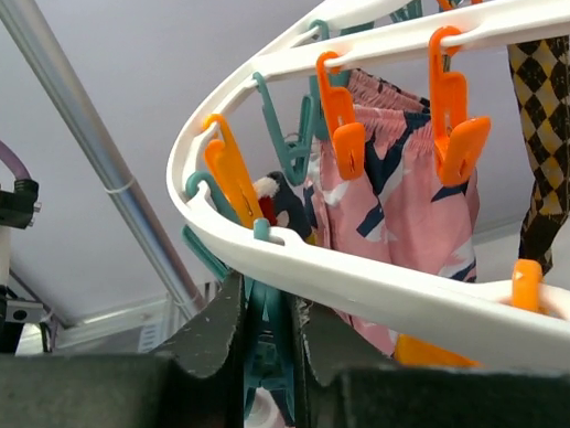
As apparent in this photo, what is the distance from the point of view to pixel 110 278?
0.716m

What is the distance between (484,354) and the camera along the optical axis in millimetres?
85

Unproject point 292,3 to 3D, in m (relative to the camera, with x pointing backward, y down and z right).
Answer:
(-0.490, -0.239, 0.009)

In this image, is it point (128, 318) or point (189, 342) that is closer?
point (189, 342)

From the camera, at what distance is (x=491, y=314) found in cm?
8.0

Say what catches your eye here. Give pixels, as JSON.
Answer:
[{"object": "teal clip", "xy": [266, 382]}]

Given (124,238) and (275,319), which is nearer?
(275,319)

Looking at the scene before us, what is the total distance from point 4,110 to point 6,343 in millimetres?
413

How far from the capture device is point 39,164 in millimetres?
574

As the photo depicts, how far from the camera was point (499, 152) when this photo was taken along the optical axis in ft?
2.039

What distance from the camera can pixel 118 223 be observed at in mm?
650

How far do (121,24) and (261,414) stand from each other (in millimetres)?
478

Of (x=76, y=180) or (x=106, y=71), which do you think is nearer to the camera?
(x=106, y=71)

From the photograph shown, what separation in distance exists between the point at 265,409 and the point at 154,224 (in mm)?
306

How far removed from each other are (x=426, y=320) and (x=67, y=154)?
587 mm

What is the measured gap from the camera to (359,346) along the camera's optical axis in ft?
0.265

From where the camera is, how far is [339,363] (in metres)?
0.072

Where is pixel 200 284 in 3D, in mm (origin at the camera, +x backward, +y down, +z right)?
(-751, 122, -147)
